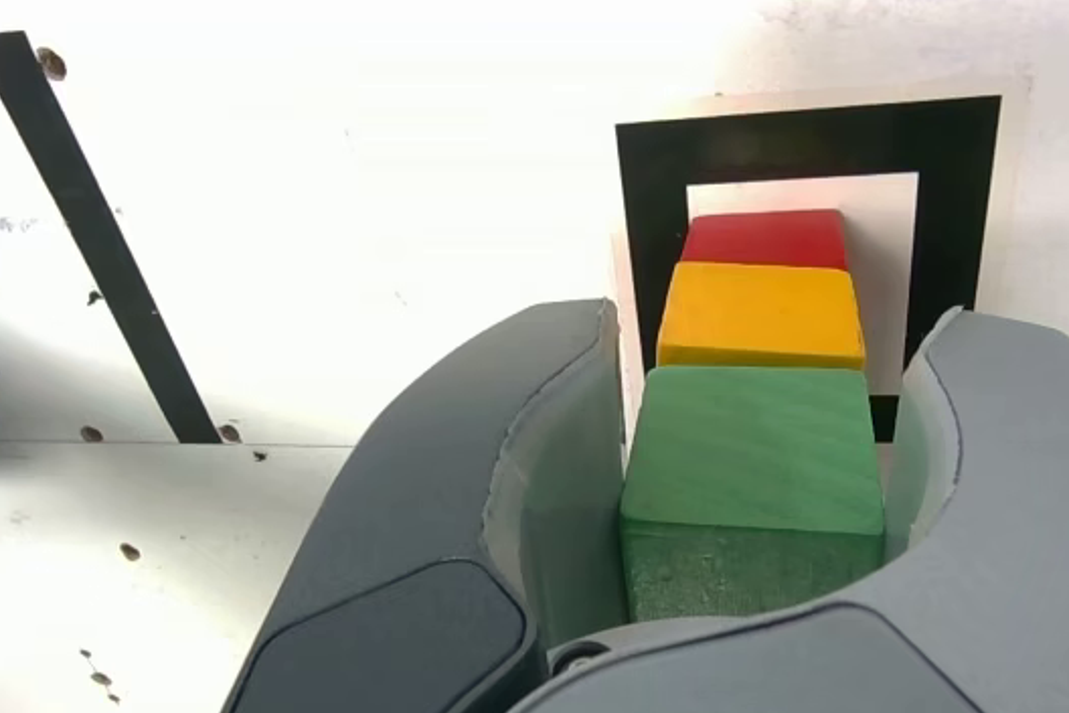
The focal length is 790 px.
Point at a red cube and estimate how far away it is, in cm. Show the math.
Position in the image: (790, 238)
Edges: (687, 240), (843, 240)
Apparent size = 843 - 687 = 156 px
Real size ≈ 3.9 cm
Depth = focal length × real size / apparent size = 790 × 3.9 / 156 = 19.8 cm
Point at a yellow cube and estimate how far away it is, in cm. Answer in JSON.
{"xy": [731, 312], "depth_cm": 16.3}
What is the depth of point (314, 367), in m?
0.276
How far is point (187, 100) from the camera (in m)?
0.231
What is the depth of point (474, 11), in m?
0.204
